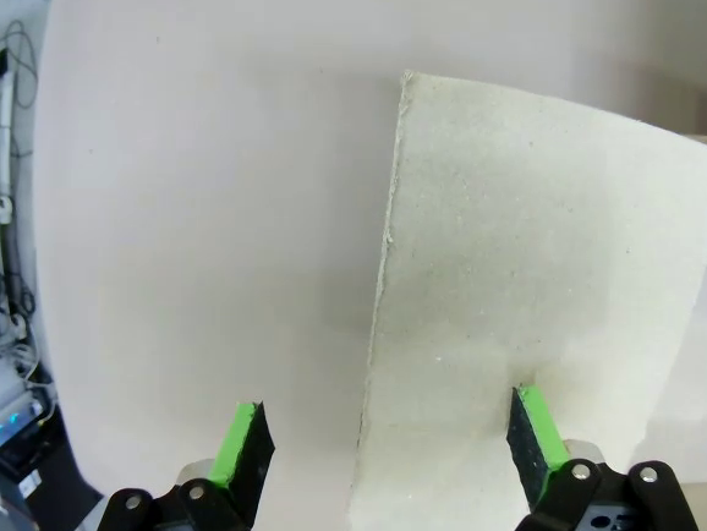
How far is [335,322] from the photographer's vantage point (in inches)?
11.17

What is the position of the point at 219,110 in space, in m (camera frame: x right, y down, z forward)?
(-0.084, -0.098, 0.260)

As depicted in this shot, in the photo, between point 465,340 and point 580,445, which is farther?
point 465,340

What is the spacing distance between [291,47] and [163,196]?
5.17 inches

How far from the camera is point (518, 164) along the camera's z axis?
11.3 centimetres

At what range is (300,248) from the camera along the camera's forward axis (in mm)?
275

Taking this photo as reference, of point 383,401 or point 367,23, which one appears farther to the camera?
point 367,23

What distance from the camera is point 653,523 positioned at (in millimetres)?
66

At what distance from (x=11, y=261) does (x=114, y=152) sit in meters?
1.814

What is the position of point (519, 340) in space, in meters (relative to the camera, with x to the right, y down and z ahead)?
(0.050, 0.023, 0.128)

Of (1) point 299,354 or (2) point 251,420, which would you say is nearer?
(2) point 251,420

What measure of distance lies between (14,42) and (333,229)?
6.277ft

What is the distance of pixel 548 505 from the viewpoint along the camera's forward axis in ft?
0.253

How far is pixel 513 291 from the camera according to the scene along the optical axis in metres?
0.123

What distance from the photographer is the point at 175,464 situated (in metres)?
0.355

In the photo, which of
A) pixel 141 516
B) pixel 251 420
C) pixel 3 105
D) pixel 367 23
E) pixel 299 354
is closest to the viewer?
pixel 141 516

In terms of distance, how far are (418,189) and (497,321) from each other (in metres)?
0.046

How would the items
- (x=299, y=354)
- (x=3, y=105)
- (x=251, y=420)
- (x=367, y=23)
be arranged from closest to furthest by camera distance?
(x=251, y=420), (x=367, y=23), (x=299, y=354), (x=3, y=105)

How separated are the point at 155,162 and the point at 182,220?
4.5 centimetres

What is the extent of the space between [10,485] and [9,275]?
89.7 centimetres

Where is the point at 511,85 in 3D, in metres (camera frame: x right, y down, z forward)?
(0.088, -0.101, 0.225)

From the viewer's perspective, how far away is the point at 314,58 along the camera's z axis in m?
0.241

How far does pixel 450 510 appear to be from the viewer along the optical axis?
0.150 m
